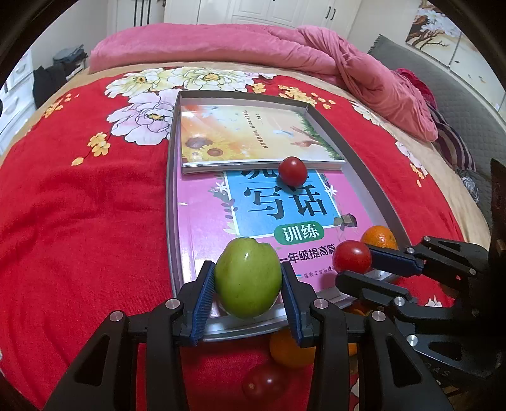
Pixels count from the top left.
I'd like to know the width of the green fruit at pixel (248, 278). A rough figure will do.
It measures about 4 centimeters.
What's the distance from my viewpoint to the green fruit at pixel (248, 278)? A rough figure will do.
Approximately 10 centimeters.
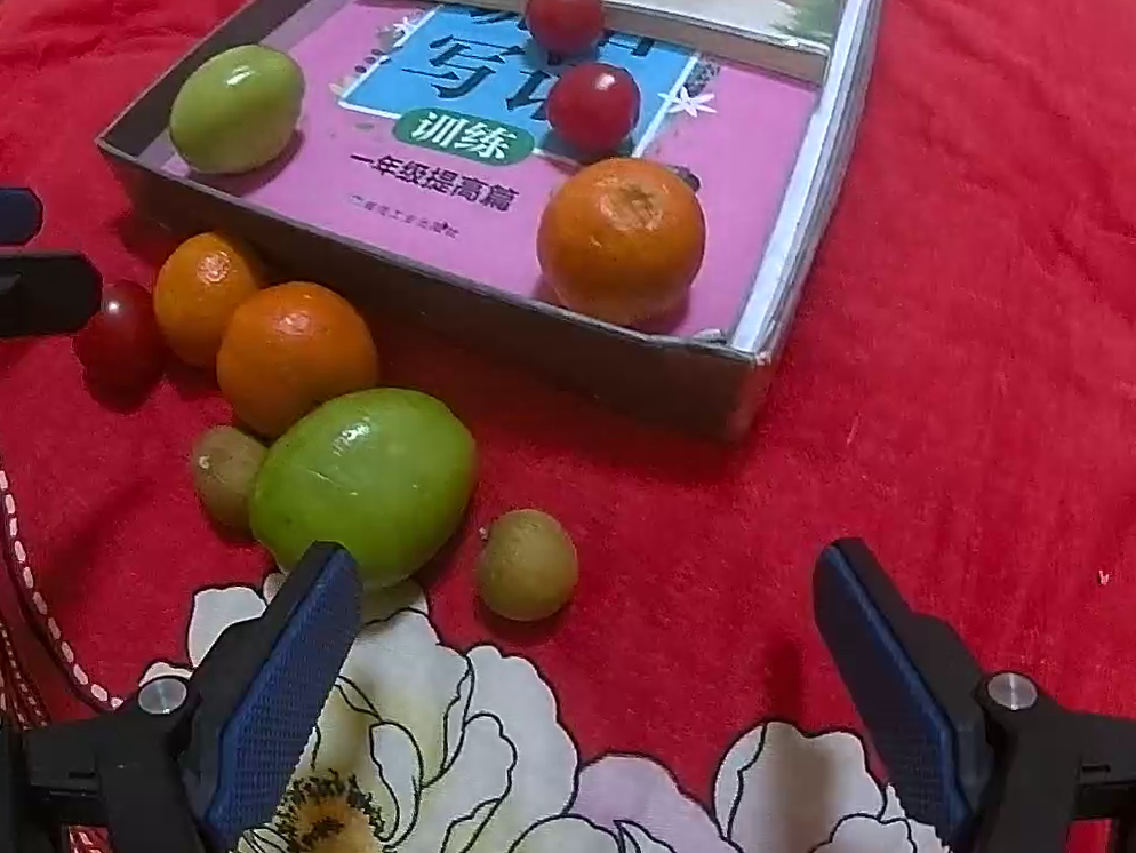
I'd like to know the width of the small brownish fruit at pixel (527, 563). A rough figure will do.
It measures about 2 centimeters.
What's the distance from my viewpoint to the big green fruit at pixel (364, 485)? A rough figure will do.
Approximately 14 centimeters.
